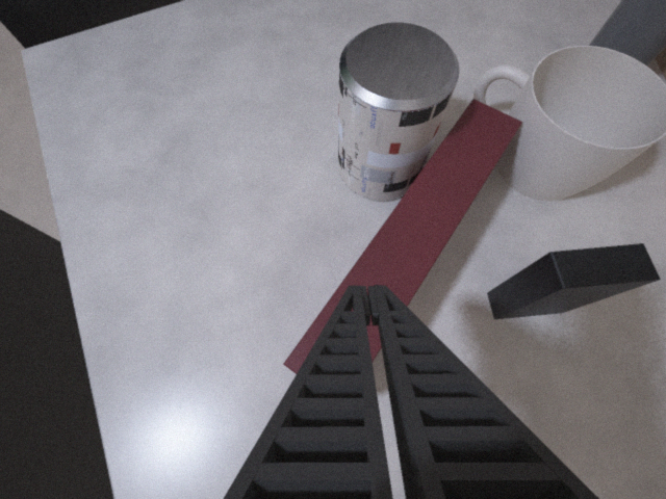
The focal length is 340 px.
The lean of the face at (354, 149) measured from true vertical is 0 deg.
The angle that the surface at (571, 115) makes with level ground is 80 deg.
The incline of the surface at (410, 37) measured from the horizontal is 0 deg.
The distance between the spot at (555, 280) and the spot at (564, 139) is 10.5 cm.
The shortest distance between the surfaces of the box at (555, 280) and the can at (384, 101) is 10.3 cm.
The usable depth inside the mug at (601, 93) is 7.1 cm.
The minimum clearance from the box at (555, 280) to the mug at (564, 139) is 6.9 cm.
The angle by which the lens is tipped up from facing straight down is 22 deg.
